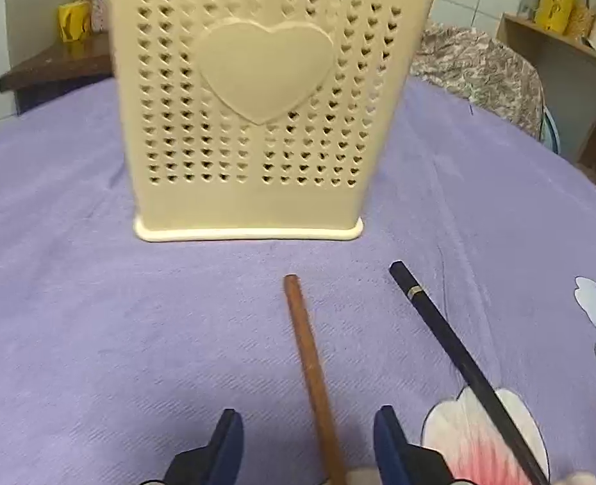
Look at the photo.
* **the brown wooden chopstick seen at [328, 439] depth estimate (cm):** 13.4
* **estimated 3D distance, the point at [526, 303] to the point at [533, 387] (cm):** 6.4
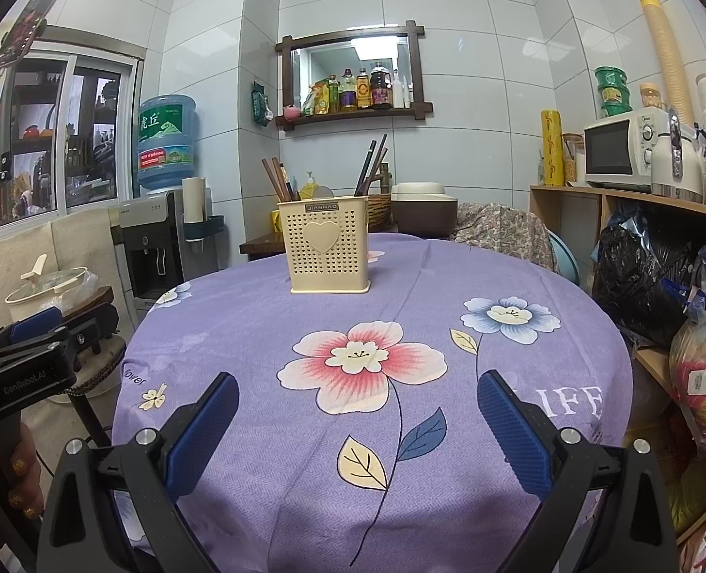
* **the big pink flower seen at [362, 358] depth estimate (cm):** 30.3
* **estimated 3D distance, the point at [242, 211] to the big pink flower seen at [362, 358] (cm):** 102.8
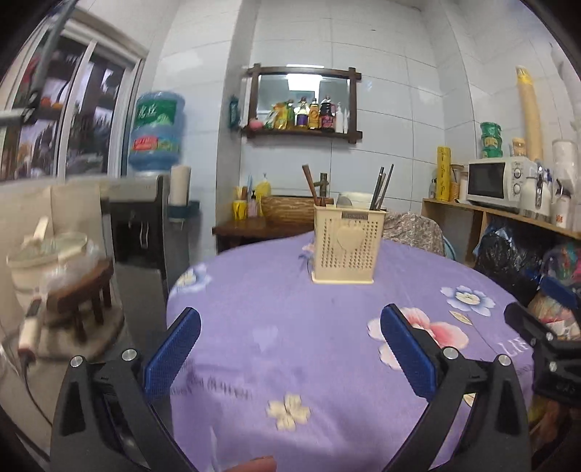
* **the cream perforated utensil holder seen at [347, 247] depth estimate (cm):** 42.9
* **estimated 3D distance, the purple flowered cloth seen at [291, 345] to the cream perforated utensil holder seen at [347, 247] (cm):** 23.4
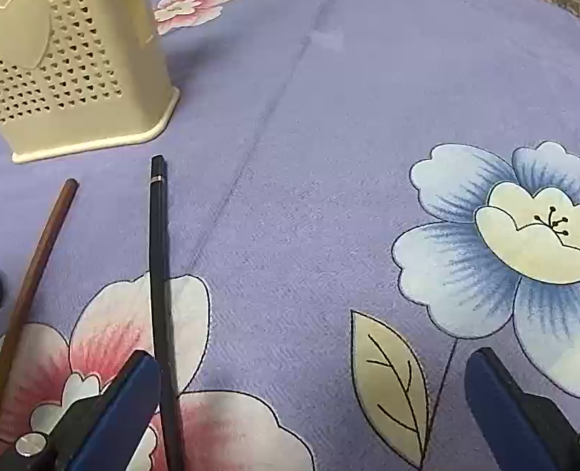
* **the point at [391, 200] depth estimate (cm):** 20.3
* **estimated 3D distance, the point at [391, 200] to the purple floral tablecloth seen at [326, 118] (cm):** 7.8
